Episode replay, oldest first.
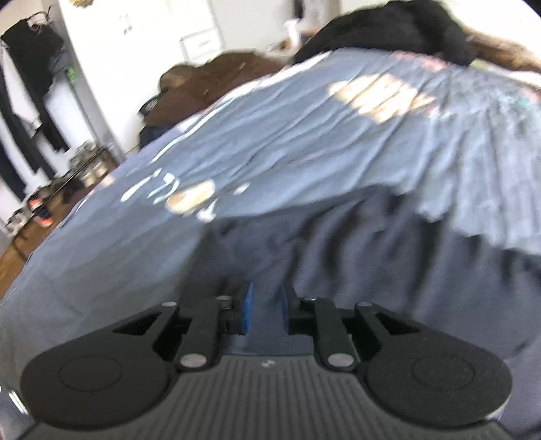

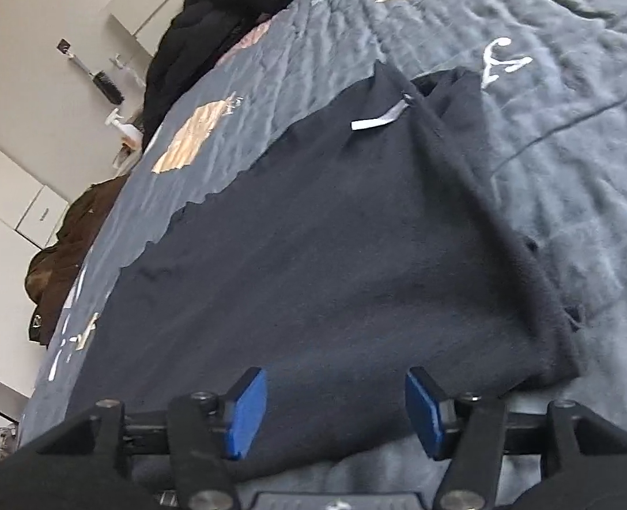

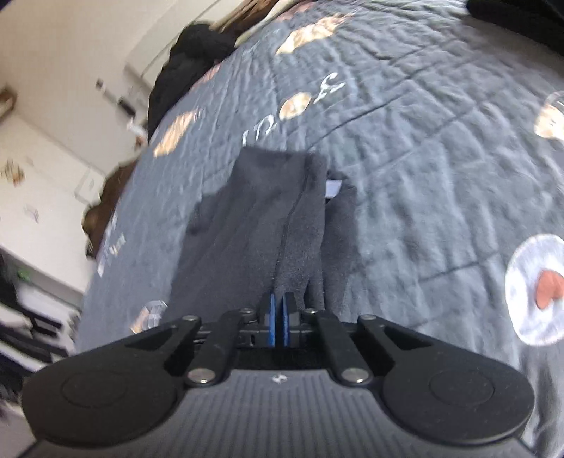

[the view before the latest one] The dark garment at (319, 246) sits 11 inches from the camera.
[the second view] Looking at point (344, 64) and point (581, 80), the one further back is point (344, 64).
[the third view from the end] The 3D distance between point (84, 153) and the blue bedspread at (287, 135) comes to 68 inches.
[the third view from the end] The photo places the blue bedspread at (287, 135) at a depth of 16 inches.
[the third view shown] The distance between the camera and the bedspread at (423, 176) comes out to 7 inches.
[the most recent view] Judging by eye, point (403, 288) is 6 inches from the camera.
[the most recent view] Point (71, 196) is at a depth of 68 inches.
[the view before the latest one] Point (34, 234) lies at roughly 77 inches from the camera.
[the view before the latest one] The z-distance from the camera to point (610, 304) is 6 inches.
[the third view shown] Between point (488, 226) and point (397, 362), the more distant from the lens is point (488, 226).
